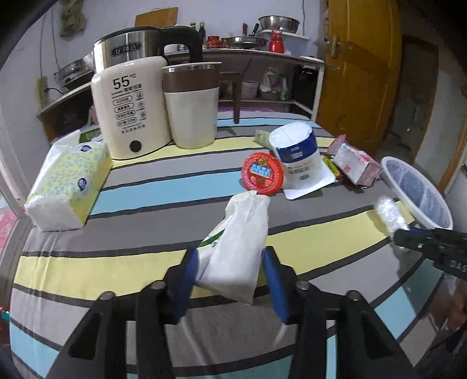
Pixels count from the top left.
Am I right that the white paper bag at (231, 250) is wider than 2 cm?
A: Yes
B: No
A
